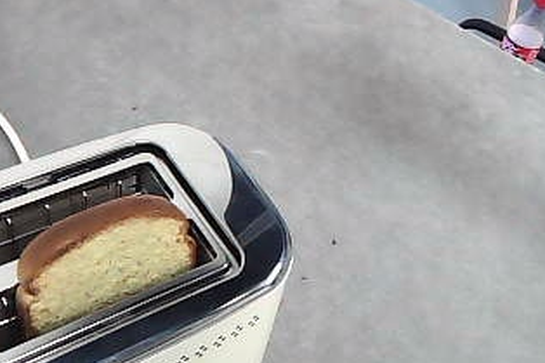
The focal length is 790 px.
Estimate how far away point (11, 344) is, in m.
0.43
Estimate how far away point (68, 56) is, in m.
0.82
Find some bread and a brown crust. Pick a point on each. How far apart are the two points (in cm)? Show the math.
Bread: pixel (125, 244), depth ≈ 42.9 cm
Brown crust: pixel (80, 226), depth ≈ 41.8 cm
Gap across the image ≈ 2.4 cm
Depth gap = 42.9 - 41.8 = 1.1 cm
Distance = √(gap across the image² + depth gap²) = √(2.4² + 1.1²) = 2.6 cm
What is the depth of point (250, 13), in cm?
90.1
